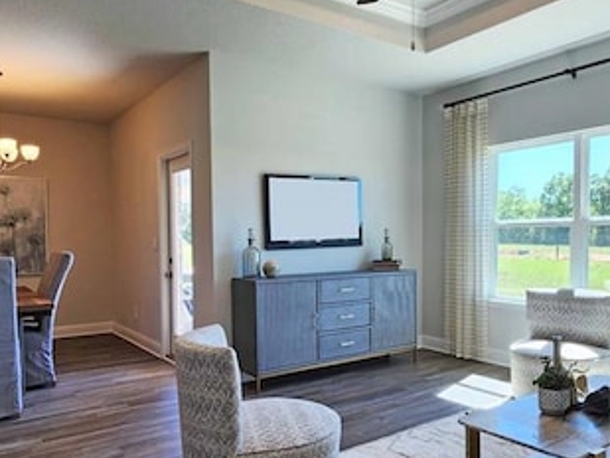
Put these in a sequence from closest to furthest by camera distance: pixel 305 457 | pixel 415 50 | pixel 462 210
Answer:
pixel 305 457 < pixel 415 50 < pixel 462 210

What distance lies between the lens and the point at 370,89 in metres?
5.26

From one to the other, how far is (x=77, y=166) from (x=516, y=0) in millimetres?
5654

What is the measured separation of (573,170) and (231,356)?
351cm

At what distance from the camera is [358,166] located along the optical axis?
5159mm

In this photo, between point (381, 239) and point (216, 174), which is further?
point (381, 239)

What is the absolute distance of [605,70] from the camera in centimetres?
393

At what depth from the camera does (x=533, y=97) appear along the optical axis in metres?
4.48

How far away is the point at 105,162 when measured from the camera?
7.19 meters

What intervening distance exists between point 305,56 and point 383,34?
2.37 feet

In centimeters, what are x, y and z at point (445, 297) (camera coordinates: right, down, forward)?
(150, 72, 536)

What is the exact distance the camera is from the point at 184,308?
5385mm

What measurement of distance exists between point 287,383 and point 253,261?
107 cm

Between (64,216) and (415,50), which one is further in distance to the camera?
(64,216)

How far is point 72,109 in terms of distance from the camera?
6.42 metres

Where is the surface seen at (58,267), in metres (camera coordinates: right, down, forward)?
(-2.10, 0.34, 4.65)

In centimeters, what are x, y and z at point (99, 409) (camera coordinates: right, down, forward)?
(-148, 132, 389)

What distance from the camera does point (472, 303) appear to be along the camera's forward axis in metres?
4.96

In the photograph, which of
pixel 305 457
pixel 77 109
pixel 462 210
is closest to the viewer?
pixel 305 457

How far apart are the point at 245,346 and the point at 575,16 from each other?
3.46 m

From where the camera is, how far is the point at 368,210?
5.23m

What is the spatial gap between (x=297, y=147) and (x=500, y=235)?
2.12 m

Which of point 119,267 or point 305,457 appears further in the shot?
point 119,267
